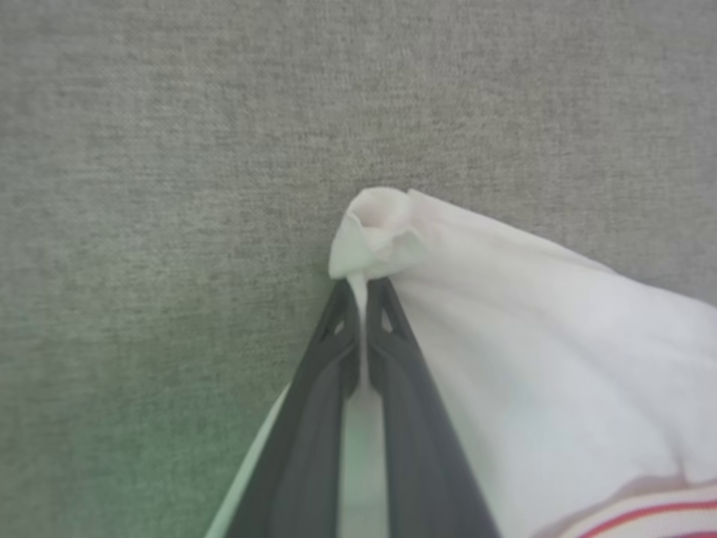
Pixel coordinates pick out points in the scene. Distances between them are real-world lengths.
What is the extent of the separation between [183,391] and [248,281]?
30 mm

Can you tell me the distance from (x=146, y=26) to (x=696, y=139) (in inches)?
5.66

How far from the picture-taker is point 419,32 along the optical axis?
0.083 m

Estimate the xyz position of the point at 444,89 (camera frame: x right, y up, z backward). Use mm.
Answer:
(20, 43, -85)

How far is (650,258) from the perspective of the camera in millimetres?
98

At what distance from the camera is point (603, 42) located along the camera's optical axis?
8.8cm

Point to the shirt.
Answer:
(540, 359)

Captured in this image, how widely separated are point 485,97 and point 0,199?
110 mm

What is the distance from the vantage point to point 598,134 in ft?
0.298

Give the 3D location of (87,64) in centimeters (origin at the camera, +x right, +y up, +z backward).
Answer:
(-5.7, 4.3, -7.6)

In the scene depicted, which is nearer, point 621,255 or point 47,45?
point 47,45

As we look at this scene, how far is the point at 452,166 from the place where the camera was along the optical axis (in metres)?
0.088

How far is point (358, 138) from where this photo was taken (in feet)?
0.276

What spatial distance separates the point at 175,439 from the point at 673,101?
158 mm

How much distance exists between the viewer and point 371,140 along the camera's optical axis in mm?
85

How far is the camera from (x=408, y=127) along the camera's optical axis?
85 millimetres

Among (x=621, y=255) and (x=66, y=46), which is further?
(x=621, y=255)
